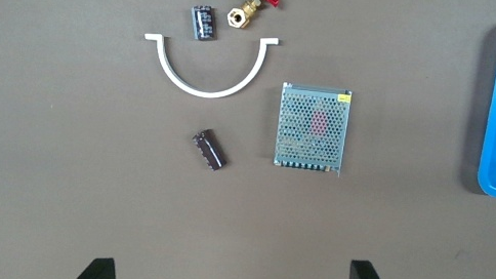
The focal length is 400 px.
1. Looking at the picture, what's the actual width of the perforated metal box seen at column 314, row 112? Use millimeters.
99 mm
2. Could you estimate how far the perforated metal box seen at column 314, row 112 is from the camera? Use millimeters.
583 mm
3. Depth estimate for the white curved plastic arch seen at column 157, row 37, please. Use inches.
23.1 in
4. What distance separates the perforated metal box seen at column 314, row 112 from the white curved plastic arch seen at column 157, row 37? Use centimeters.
25.6 cm
